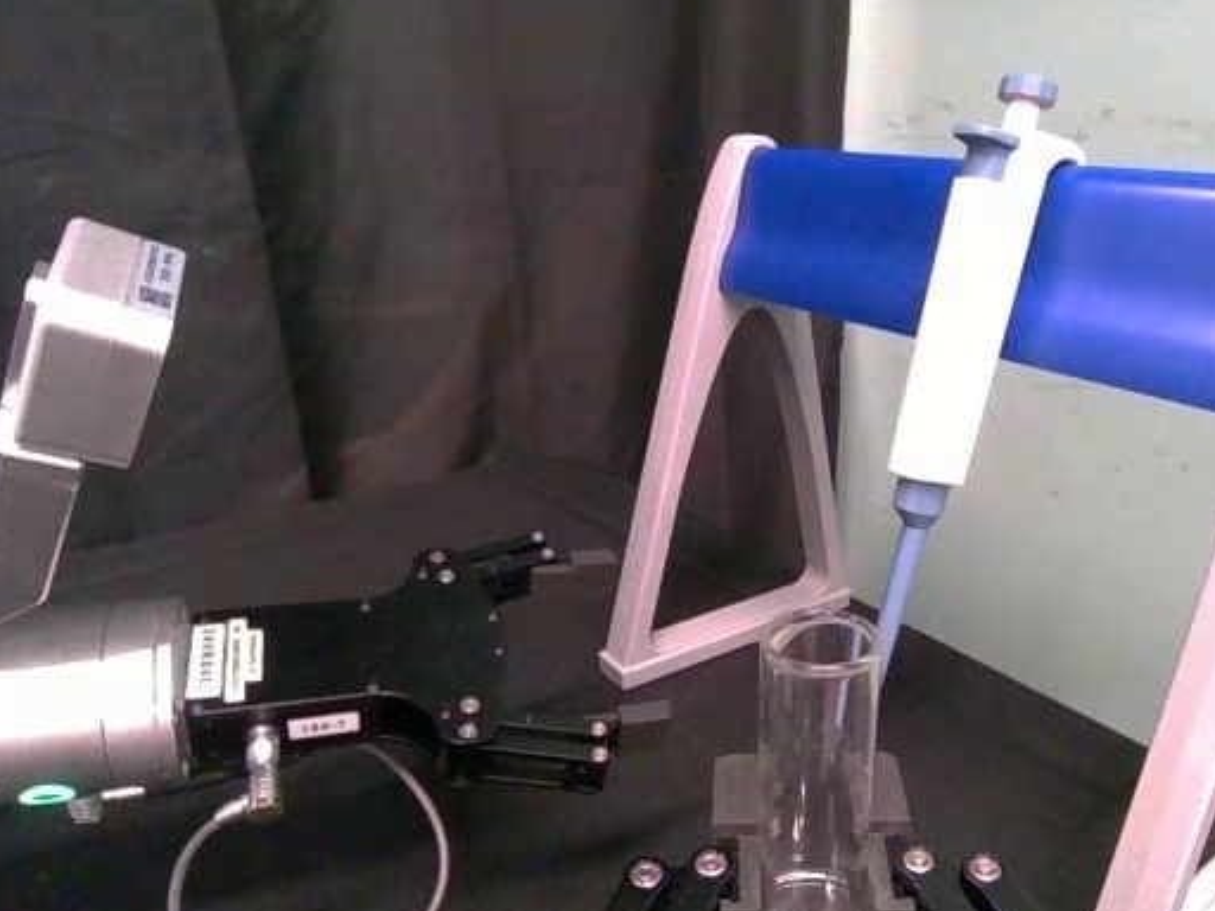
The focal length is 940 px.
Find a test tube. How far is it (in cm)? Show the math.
Position in the image: (822, 655)
Endpoints: (762, 792), (869, 792)
Apparent size = 869 − 762 = 107 px
Actual size ≈ 1.6 cm
Depth = focal length × actual size ÷ apparent size = 940 × 1.6 ÷ 107 = 14.1 cm
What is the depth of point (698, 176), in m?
0.779
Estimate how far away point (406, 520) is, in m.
0.683
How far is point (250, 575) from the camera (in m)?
0.606
